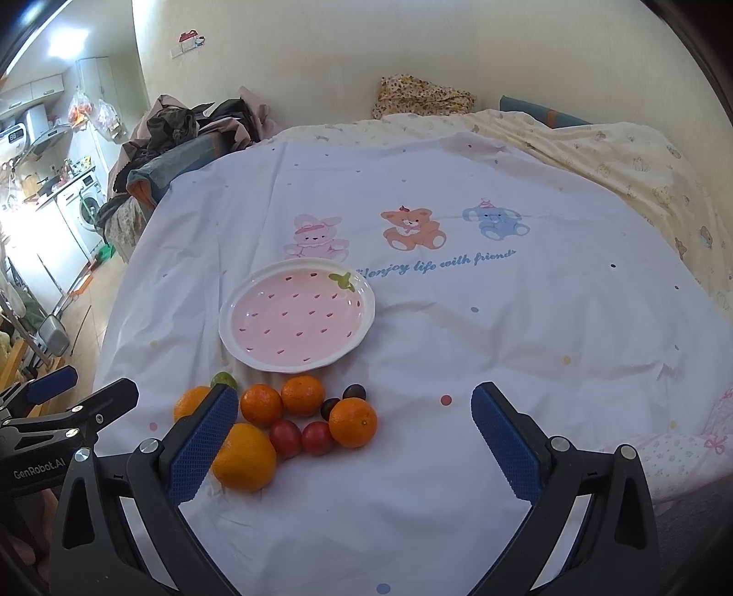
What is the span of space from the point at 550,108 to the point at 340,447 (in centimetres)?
155.9

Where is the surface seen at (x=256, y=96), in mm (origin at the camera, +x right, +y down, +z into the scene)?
(-521, -1095, 1125)

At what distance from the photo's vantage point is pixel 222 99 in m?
1.147

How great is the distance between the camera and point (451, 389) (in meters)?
0.258

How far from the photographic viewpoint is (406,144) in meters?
0.808

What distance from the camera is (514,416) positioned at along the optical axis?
0.078m

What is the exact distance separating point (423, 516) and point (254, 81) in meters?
1.807

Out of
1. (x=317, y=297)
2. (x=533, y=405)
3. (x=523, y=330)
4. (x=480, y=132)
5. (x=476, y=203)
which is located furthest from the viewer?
(x=480, y=132)

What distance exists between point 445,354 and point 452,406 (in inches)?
2.66

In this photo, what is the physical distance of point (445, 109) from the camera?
1.341m

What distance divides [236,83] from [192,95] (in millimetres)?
279

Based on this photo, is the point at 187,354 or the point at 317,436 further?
the point at 187,354

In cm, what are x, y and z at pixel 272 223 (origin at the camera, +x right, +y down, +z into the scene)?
(-16.2, -15.8, 51.8)

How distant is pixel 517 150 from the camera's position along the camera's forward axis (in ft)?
2.253

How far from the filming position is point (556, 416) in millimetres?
205

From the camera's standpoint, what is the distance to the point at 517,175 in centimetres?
60.2

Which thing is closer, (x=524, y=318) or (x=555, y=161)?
(x=524, y=318)
